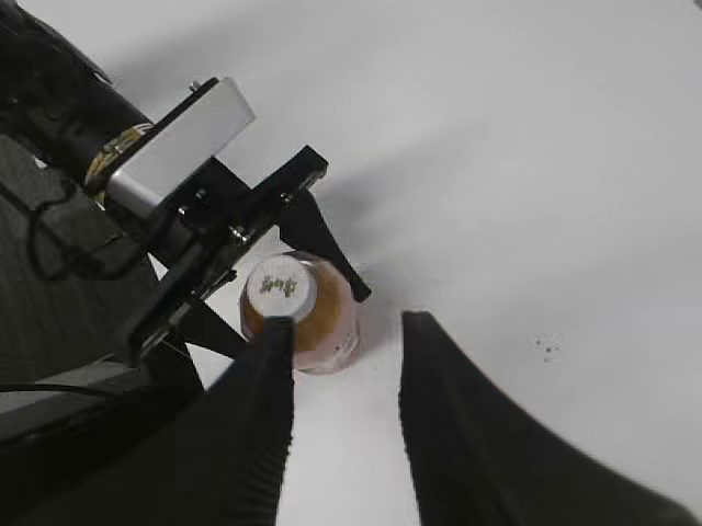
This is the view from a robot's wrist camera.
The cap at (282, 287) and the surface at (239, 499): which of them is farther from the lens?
cap at (282, 287)

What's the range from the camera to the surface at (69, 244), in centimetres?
141.7

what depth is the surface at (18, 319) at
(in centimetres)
136.2

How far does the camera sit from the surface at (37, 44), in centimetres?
27.2

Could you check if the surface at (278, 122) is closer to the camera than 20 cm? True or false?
false

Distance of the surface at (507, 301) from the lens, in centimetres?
44.6

